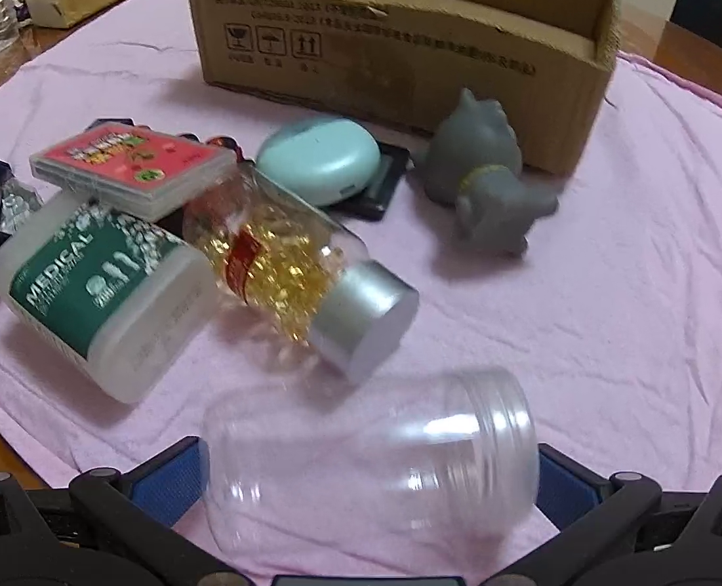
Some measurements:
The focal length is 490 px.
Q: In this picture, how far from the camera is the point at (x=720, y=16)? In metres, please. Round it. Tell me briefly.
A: Roughly 2.49 metres.
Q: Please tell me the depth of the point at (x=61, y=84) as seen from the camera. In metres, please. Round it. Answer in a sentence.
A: The depth is 0.33 metres.
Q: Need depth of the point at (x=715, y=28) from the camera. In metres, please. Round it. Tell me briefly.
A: Roughly 2.58 metres from the viewpoint.
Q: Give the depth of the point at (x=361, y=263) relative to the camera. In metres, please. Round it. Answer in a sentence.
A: It's roughly 0.17 metres from the lens.
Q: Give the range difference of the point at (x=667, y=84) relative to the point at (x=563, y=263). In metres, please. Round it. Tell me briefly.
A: 0.14 metres behind.
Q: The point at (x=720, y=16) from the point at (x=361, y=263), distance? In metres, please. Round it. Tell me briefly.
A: ~4.16 metres
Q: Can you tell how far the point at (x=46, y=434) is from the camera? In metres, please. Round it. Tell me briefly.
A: Around 0.16 metres.
